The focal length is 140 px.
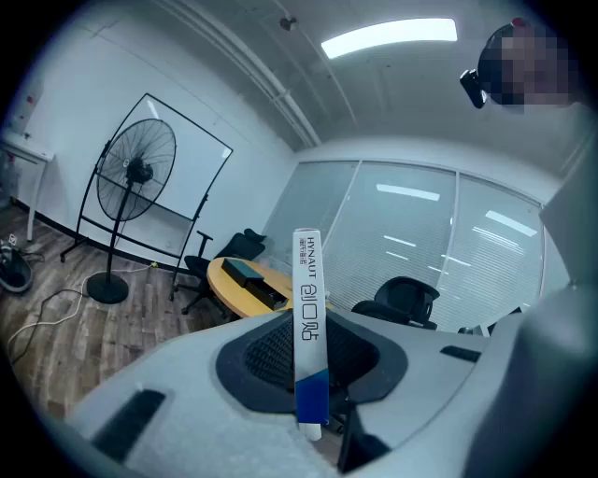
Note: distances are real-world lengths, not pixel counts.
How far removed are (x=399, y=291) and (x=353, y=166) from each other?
1580 millimetres

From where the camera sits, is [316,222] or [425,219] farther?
[316,222]

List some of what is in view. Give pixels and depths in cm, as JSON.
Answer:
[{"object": "bandage box", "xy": [306, 316], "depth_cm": 8.8}]

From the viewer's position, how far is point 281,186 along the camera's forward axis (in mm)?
2233

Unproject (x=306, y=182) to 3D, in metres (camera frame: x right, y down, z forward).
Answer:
(0.061, -0.830, 1.948)

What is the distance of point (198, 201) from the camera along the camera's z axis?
4.100 feet

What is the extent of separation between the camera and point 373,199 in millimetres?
1343

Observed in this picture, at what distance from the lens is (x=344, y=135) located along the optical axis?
1.847m

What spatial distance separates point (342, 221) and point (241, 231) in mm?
1468

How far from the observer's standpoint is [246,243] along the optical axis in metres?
1.835

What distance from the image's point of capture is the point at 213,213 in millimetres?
1697

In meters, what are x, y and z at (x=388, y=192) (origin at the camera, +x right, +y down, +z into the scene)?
(0.868, -0.482, 1.272)

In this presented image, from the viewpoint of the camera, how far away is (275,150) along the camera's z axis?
81.25 inches

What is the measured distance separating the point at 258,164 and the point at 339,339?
232.5 centimetres

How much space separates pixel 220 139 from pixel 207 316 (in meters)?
2.110

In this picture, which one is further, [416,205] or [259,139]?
[259,139]

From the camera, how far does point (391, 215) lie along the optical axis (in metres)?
1.199

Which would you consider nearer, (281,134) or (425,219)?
(425,219)
